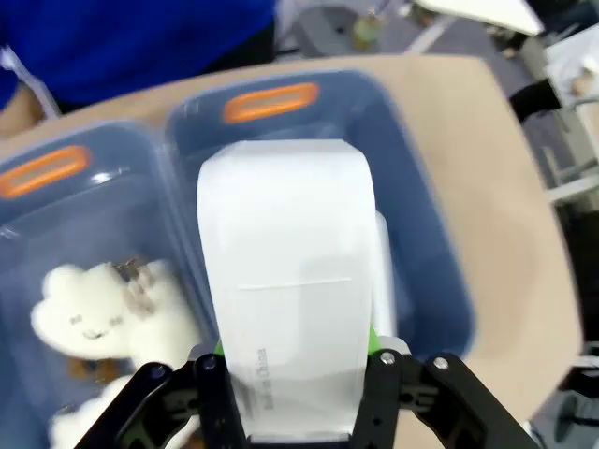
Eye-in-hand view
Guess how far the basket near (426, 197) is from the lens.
282 millimetres
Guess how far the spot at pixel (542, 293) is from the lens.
437 millimetres
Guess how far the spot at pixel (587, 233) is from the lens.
1424 millimetres
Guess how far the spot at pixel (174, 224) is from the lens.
281 millimetres
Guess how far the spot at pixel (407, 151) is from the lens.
285 millimetres
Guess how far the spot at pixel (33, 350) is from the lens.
224 millimetres
